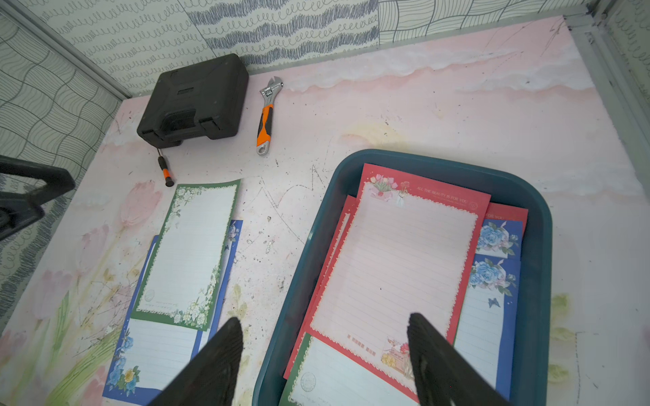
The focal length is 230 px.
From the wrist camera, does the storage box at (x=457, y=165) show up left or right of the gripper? Right.
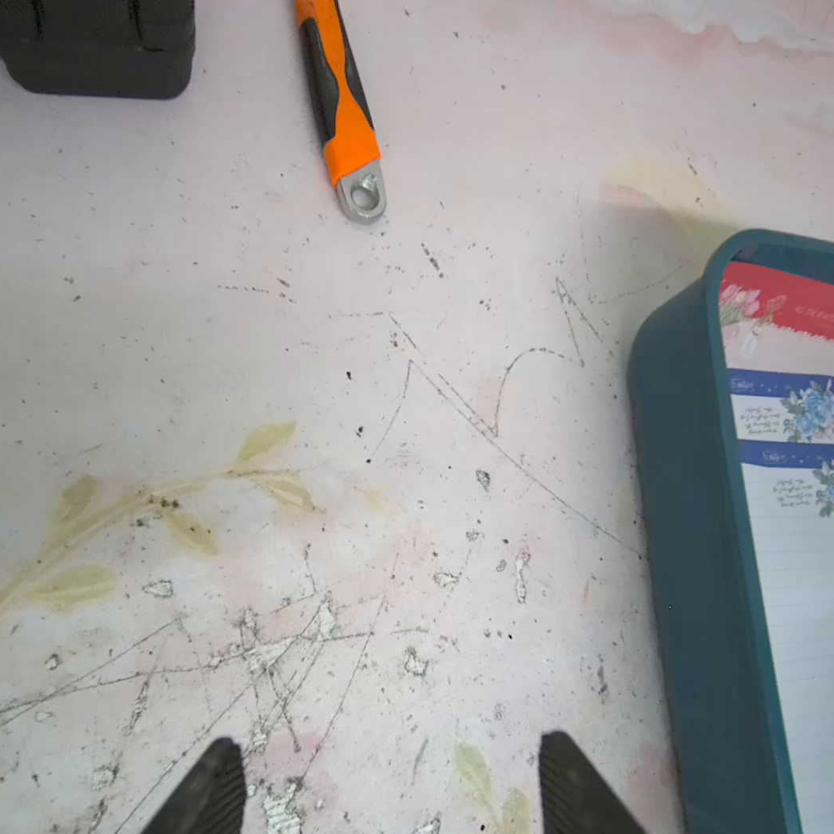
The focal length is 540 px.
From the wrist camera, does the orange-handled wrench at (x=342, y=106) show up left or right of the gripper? Left.
